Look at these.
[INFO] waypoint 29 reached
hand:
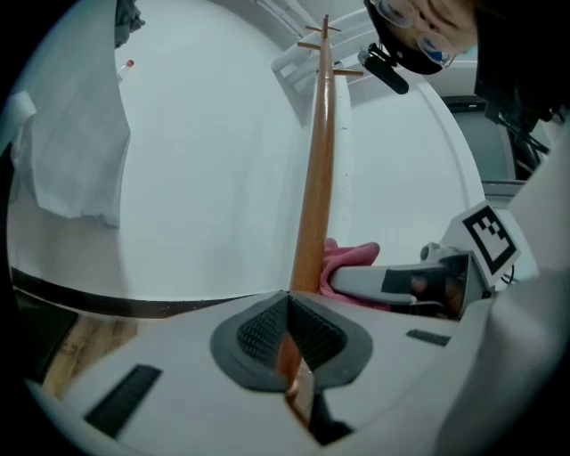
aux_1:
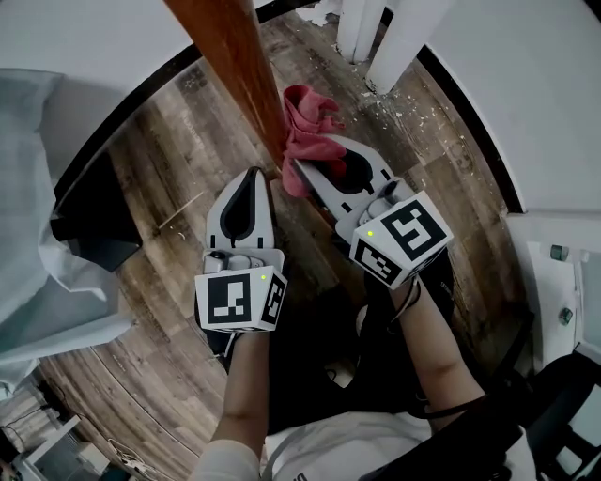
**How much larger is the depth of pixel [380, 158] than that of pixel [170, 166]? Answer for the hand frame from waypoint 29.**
Roughly 17.0 cm.

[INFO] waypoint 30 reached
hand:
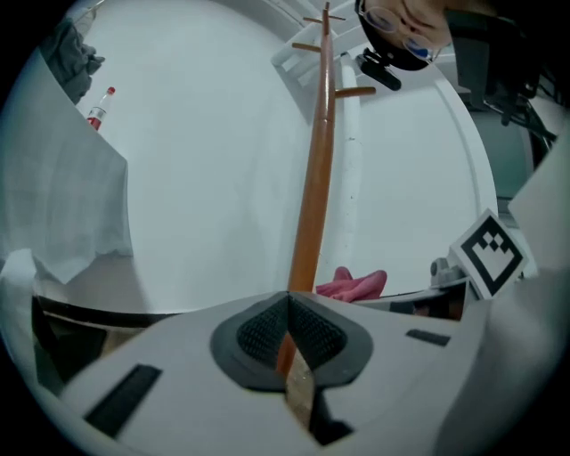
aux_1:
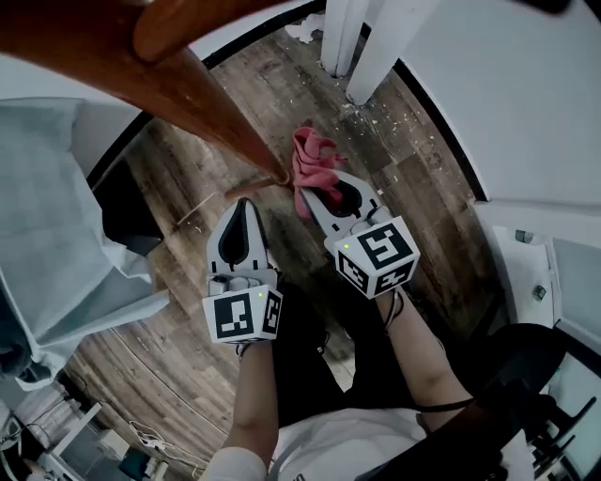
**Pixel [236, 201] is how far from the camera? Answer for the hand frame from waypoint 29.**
About 56.6 cm.

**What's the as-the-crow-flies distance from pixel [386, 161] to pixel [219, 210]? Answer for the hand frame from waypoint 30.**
Estimated: 78.1 cm.

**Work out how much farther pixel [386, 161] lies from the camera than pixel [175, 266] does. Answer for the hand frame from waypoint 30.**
by 9.4 cm

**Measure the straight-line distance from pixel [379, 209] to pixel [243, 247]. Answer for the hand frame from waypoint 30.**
Just about 63.5 cm.

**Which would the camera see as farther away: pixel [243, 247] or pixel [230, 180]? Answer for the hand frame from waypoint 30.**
The more distant is pixel [243, 247].

